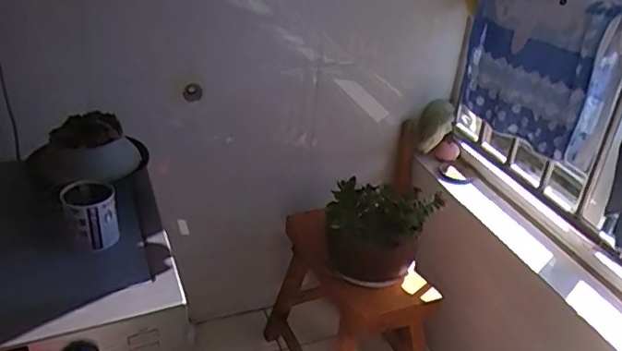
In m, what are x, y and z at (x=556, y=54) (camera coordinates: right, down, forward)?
(0.535, -0.263, 1.246)

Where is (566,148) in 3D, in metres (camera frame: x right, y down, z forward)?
(0.564, -0.060, 1.261)

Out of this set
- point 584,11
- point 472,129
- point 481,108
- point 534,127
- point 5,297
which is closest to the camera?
point 5,297

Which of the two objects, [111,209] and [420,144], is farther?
[420,144]

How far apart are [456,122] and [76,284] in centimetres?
114.6

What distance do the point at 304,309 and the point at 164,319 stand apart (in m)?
1.08

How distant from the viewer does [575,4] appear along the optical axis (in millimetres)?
1177

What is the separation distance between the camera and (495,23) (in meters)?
1.38

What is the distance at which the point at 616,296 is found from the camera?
1.30 m

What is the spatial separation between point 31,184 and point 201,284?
1.00m

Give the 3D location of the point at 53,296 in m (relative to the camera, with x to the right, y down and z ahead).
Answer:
(-0.380, 0.178, 0.843)

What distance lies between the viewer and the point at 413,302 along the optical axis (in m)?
1.38

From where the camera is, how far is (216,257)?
6.098 feet

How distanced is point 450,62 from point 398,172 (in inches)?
15.71

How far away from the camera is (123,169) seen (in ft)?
3.13

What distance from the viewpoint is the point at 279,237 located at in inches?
75.65

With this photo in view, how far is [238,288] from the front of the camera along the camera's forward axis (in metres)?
1.95

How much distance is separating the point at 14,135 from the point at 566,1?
2382 millimetres

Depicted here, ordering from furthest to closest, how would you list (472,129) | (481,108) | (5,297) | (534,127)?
(472,129) > (481,108) > (534,127) > (5,297)

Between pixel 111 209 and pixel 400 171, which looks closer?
pixel 111 209

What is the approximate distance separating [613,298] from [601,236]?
0.14 m

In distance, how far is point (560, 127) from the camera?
1260mm
